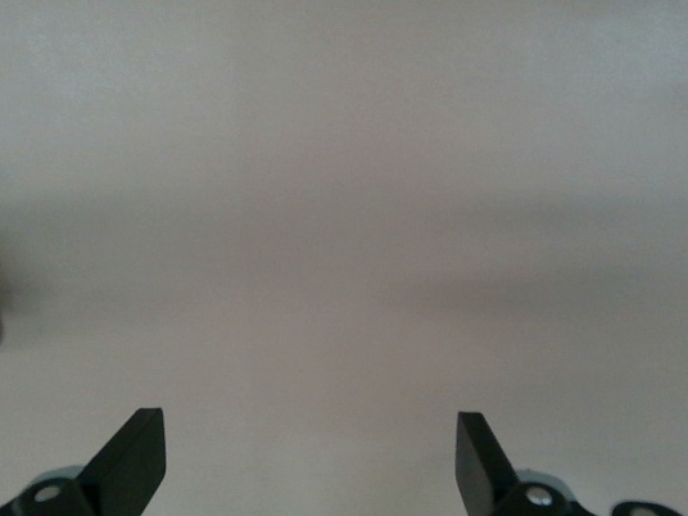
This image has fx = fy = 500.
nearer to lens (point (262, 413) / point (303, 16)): point (303, 16)
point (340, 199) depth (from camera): 525 millimetres
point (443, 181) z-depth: 521 millimetres
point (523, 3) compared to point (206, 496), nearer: point (523, 3)
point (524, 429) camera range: 608 millimetres
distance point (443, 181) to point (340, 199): 110 millimetres
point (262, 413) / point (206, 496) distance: 140 millimetres
